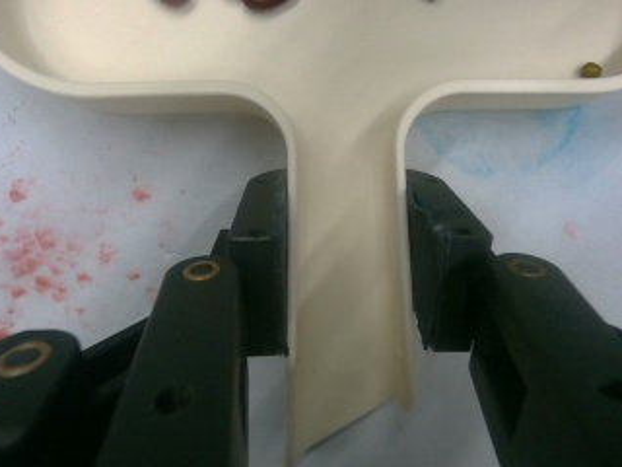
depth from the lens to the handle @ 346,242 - 10 centimeters.
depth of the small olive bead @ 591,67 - 10 centimeters.
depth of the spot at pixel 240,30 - 10 centimeters.
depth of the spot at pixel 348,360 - 10 centimeters.
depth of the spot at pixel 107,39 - 10 centimeters.
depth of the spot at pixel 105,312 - 11 centimeters.
